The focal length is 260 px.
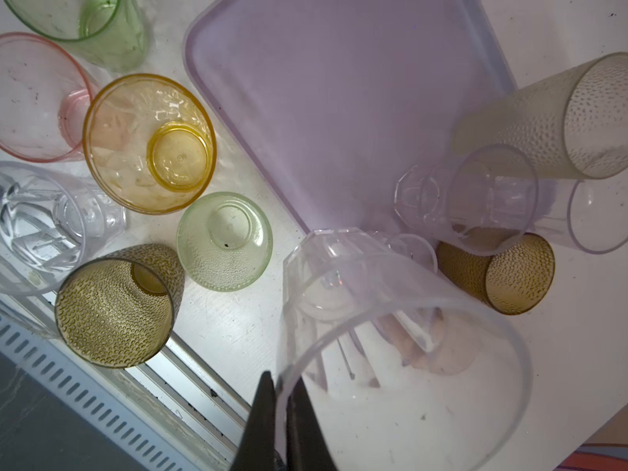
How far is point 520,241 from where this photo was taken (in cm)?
26.4

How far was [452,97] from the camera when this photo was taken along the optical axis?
30.7 cm

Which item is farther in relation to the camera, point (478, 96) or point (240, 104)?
point (478, 96)

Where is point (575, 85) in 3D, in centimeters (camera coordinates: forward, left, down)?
(20.7, -17.8, -9.6)

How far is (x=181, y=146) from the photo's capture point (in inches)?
9.45

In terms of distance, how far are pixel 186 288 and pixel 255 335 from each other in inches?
3.62

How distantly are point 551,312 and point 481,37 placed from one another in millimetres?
343

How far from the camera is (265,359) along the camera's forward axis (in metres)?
0.305

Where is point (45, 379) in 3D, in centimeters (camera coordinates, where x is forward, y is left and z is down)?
(24.1, 28.1, 14.1)

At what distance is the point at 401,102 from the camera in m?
0.292

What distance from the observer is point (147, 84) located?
15.8 centimetres

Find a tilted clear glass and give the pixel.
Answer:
(404,346)

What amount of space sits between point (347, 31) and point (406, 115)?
9.8 centimetres

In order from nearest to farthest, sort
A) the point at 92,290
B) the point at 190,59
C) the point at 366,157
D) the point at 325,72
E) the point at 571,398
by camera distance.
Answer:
the point at 92,290
the point at 190,59
the point at 325,72
the point at 366,157
the point at 571,398

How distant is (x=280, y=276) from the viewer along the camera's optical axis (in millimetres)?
292

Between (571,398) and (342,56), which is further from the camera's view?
(571,398)

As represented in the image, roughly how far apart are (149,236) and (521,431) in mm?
578

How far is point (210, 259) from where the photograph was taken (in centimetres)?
19.6
